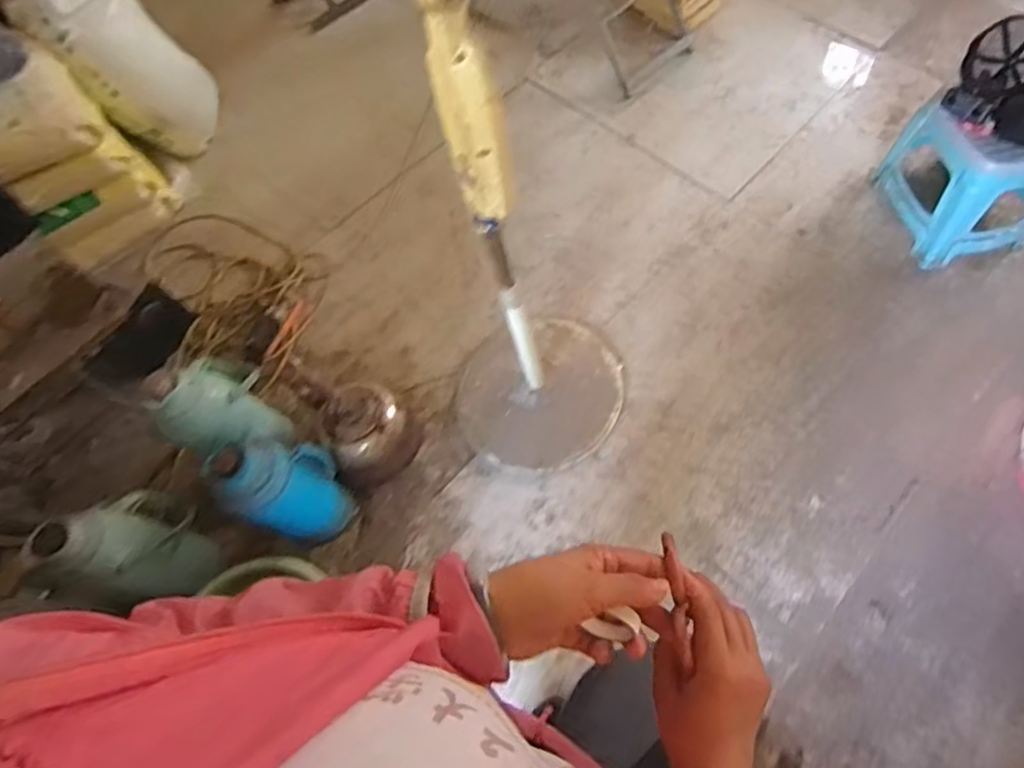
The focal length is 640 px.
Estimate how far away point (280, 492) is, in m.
1.205
